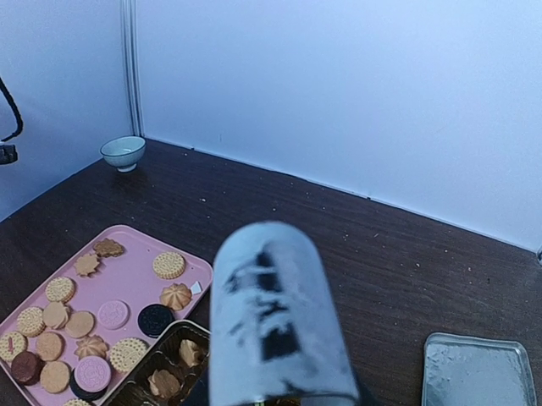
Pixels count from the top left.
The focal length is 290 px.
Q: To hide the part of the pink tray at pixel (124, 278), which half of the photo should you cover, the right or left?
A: left
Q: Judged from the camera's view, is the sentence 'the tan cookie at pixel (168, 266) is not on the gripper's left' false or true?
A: false
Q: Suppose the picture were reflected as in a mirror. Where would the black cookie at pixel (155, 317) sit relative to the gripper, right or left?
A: right
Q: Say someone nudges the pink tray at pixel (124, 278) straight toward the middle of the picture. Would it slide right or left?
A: right
